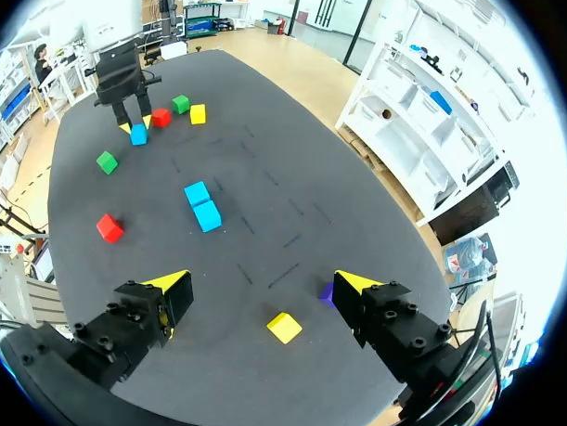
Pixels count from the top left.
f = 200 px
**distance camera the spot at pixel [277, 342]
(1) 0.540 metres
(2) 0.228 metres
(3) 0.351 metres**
(2) 0.228 metres

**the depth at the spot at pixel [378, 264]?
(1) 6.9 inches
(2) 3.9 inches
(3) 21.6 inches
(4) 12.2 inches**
(4) 12.2 inches

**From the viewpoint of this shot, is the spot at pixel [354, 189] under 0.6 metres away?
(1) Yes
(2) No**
(1) Yes

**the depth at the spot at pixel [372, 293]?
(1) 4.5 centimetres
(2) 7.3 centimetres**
(2) 7.3 centimetres

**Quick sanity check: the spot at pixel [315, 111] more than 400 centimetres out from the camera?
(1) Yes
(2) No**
(2) No

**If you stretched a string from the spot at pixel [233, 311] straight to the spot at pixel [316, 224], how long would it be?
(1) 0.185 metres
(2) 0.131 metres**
(1) 0.185 metres

